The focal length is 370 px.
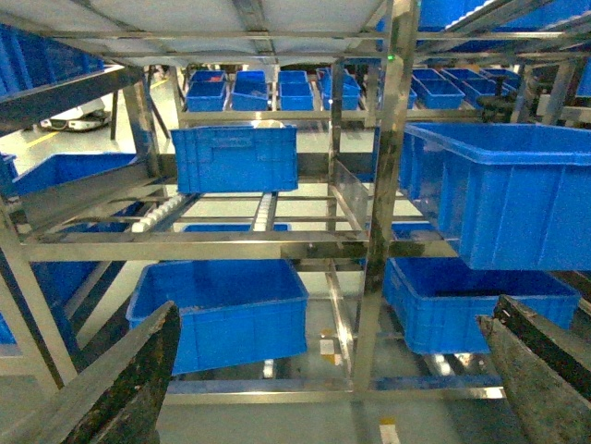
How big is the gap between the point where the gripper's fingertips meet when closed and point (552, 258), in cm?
55.4

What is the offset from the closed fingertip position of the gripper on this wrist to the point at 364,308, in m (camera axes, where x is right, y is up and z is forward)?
(0.112, -0.133, 0.663)

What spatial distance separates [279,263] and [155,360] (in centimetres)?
107.3

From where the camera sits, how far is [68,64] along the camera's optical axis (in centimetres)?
89.5

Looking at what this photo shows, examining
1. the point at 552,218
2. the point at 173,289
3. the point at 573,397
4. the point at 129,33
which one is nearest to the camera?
the point at 573,397

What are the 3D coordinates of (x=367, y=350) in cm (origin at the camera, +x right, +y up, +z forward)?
(13.4, -25.4, 80.8)

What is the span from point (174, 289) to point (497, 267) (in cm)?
86.8

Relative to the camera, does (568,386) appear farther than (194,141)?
No

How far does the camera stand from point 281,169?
933mm

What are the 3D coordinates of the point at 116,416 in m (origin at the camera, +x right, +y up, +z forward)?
(-0.036, -0.035, 0.072)

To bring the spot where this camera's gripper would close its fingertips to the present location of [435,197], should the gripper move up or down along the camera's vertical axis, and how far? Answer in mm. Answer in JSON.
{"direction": "up", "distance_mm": 86}

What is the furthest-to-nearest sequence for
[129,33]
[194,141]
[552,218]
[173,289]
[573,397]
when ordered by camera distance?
[173,289] > [194,141] > [129,33] > [552,218] > [573,397]

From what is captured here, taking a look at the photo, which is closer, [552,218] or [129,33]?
[552,218]

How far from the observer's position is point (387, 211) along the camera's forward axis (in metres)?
0.616

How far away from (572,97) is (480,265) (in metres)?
1.003

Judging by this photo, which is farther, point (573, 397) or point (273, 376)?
point (273, 376)

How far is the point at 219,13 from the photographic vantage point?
1.962 ft

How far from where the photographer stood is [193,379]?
46.34 inches

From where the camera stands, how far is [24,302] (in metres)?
0.736

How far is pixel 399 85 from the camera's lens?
1.774ft

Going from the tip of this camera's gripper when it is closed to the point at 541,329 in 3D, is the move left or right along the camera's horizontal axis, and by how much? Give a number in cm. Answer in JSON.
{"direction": "right", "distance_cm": 4.3}

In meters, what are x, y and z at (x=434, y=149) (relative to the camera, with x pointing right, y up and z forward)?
(0.241, 0.154, 0.696)

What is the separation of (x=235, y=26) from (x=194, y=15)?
91 millimetres

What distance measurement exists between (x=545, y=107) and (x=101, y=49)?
1411mm

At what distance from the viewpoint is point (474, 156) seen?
49.9 centimetres

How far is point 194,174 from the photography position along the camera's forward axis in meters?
0.923

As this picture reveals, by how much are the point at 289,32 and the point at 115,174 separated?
629 millimetres
